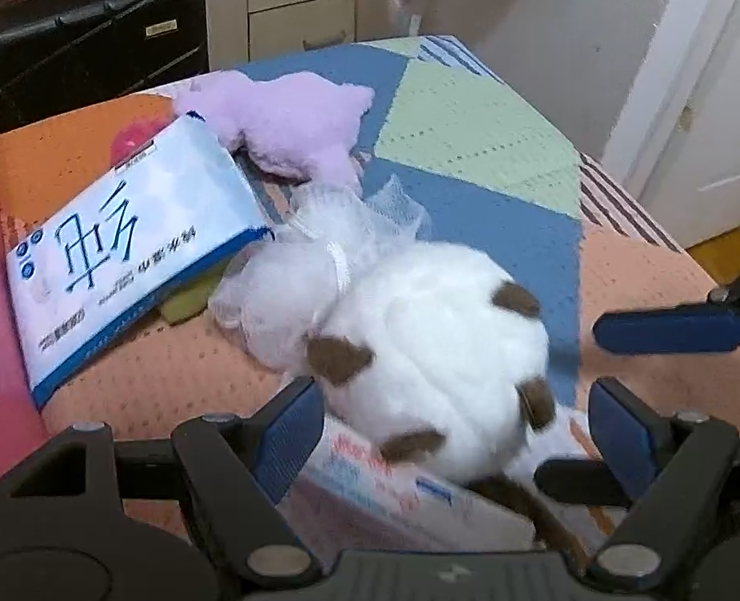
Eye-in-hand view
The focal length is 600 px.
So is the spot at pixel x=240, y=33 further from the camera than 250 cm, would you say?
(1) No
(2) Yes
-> (1)
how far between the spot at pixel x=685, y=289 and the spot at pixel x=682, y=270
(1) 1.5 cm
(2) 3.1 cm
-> (1)
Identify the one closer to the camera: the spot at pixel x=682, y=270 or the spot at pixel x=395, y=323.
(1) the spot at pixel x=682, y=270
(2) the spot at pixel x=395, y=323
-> (2)
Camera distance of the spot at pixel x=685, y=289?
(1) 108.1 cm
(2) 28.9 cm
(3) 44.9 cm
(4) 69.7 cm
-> (2)
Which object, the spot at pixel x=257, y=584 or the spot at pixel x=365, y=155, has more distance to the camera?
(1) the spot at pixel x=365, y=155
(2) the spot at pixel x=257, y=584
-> (1)
